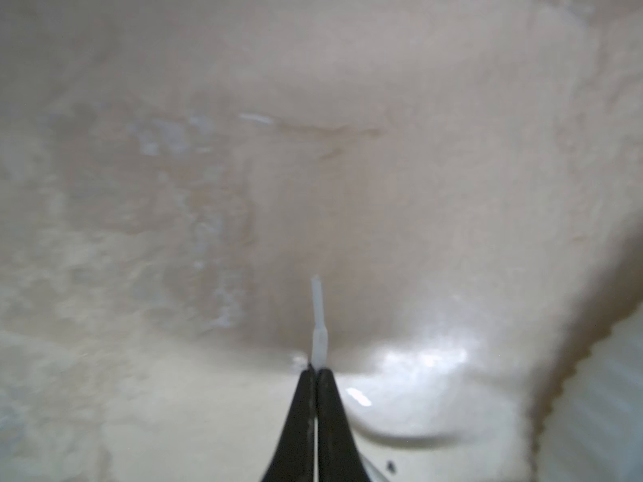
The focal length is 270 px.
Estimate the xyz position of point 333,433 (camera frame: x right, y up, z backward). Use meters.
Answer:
(0.003, -0.044, -0.067)

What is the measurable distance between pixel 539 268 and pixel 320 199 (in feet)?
0.242

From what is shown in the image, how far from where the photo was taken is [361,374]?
103 millimetres

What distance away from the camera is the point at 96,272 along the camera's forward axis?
104 millimetres

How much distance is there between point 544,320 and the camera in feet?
0.302

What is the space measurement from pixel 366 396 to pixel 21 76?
0.164 meters

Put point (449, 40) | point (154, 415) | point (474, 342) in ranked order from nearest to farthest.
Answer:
point (449, 40)
point (474, 342)
point (154, 415)

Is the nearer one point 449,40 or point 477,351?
point 449,40

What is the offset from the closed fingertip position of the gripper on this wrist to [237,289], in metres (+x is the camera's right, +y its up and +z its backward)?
(-0.029, 0.031, -0.005)

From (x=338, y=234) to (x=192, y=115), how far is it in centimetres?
6.1

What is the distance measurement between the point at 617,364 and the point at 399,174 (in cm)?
8.0

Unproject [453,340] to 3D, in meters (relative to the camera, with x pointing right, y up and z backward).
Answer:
(0.046, -0.032, -0.097)

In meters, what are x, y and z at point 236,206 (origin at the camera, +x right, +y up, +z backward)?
(-0.030, 0.011, -0.093)

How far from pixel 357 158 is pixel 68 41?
10.2 centimetres

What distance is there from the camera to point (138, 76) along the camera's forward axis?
0.086 meters

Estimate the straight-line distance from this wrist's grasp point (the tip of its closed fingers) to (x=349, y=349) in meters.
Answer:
0.018

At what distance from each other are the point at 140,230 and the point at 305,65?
0.080 meters

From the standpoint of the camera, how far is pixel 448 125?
81mm

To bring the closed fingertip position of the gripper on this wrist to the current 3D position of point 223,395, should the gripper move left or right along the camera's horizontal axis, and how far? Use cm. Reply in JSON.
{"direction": "left", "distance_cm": 3.8}

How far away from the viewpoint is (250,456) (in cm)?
11.8

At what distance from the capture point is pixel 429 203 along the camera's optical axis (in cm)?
8.7

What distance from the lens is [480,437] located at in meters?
0.105

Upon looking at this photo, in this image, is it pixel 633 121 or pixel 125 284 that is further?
pixel 125 284

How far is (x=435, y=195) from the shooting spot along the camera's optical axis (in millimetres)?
86

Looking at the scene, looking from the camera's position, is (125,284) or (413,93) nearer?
(413,93)

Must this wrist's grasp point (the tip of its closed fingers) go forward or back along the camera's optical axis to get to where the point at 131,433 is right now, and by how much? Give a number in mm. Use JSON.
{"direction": "forward", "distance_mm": 26}

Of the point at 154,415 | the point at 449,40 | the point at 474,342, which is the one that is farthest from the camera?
the point at 154,415
